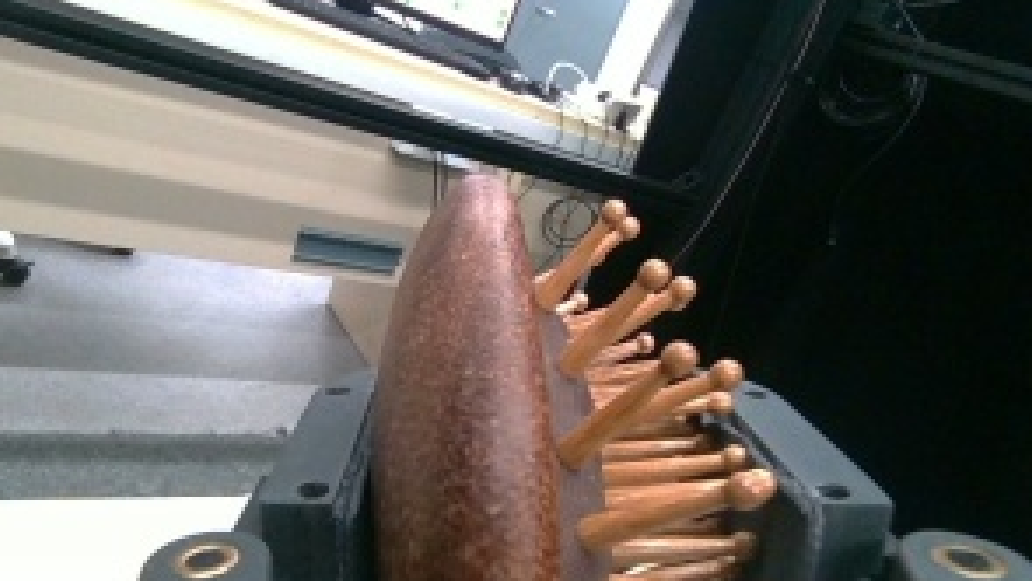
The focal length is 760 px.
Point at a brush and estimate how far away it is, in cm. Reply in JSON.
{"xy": [470, 495], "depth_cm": 7.1}
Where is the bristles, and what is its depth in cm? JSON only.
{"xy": [673, 442], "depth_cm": 10.0}
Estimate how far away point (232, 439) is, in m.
1.44
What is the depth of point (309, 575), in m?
0.08
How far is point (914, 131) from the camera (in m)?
1.18
